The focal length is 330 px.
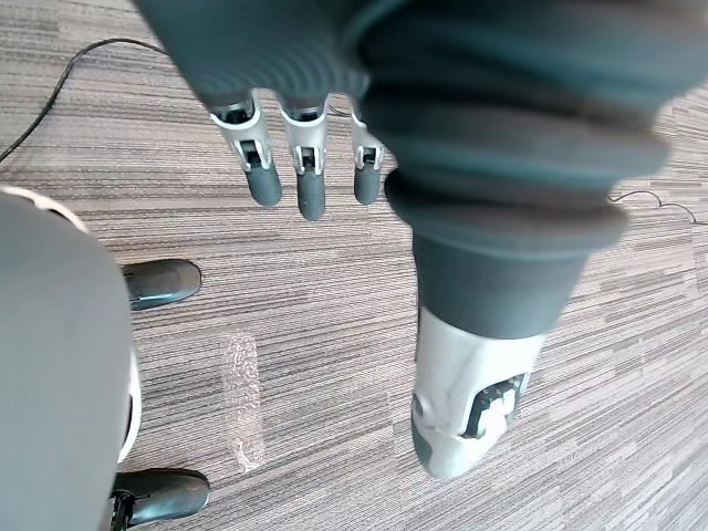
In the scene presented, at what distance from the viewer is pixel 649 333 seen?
1174mm

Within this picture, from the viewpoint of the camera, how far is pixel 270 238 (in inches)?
23.66

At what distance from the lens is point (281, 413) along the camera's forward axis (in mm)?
597

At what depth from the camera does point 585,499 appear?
97.1 cm

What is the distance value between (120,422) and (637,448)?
148.7 centimetres

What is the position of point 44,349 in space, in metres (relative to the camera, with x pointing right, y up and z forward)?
(-0.108, -0.025, 0.113)

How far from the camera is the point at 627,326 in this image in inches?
43.65

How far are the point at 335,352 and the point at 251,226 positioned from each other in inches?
11.04

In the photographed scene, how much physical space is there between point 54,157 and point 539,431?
1149 millimetres

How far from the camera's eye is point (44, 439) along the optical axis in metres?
0.11

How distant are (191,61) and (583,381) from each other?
1193 mm

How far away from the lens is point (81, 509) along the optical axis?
0.407 feet

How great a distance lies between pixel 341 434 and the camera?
646 millimetres

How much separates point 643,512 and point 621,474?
0.22 meters

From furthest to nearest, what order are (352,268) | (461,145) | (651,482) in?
(651,482)
(352,268)
(461,145)

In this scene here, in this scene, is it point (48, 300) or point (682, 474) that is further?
point (682, 474)

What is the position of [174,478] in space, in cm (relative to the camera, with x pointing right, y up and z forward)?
(-28.7, -31.0, 51.0)

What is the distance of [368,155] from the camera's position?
129mm

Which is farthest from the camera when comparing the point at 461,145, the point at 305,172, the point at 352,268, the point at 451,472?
the point at 352,268

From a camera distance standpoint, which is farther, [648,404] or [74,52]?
[648,404]

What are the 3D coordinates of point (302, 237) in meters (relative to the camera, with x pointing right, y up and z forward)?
(-0.114, 0.069, 0.627)

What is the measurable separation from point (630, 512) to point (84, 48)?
178.4cm

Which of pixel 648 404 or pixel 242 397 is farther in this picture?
pixel 648 404
